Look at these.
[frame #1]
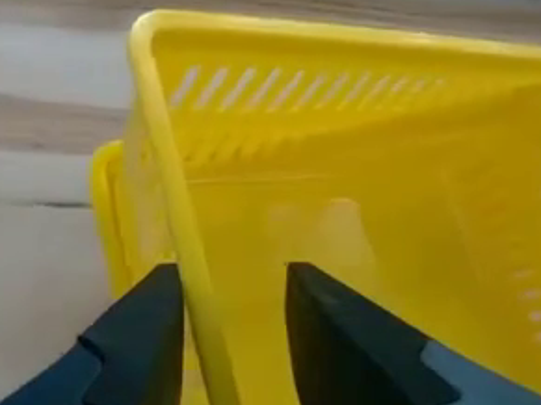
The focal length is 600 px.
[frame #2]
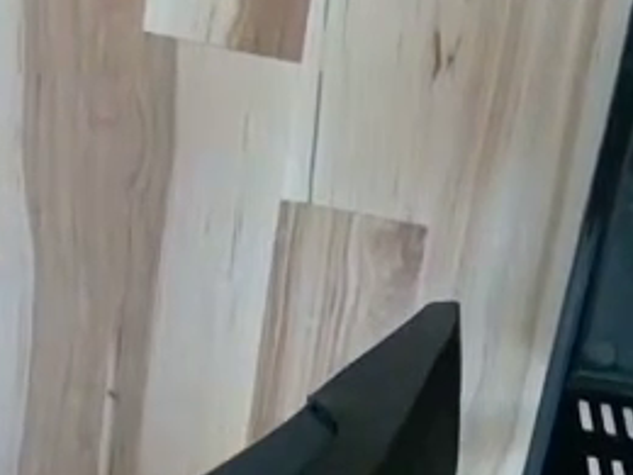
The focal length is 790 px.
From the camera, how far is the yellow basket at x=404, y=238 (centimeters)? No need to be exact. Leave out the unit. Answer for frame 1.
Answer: 22
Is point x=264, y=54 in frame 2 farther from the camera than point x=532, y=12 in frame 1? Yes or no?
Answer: No.
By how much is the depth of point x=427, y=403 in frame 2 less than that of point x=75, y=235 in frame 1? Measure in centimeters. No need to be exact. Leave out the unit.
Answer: 13
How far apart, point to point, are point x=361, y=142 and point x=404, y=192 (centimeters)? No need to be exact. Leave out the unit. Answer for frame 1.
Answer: 3
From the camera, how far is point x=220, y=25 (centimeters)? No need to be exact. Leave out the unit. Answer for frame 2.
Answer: 23
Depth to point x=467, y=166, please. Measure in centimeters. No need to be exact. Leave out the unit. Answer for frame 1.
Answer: 23
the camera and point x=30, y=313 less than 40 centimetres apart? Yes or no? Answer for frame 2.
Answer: Yes.
